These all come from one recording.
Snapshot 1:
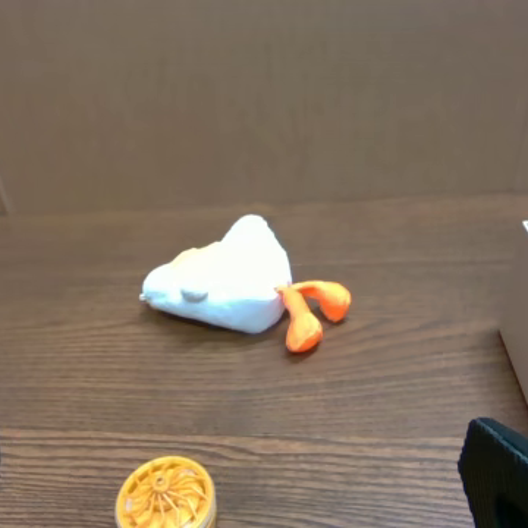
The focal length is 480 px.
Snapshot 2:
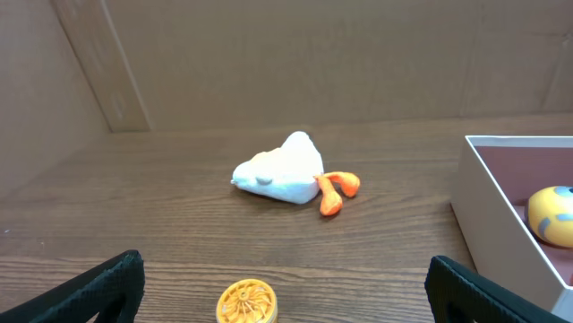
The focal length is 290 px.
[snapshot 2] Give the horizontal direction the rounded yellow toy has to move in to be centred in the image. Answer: left
